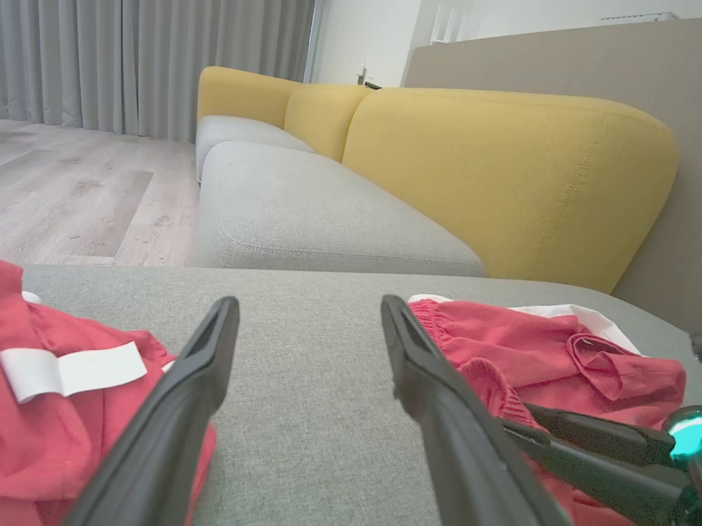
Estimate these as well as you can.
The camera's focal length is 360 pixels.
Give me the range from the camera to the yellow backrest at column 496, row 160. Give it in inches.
Approximately 33.6 inches.
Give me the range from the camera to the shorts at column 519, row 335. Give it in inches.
Approximately 11.5 inches.
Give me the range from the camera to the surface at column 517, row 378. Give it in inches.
Approximately 10.2 inches.
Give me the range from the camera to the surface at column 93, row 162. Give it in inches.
Approximately 76.1 inches.
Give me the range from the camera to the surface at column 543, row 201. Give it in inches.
Approximately 29.3 inches.
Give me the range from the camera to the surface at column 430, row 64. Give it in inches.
Approximately 64.6 inches.
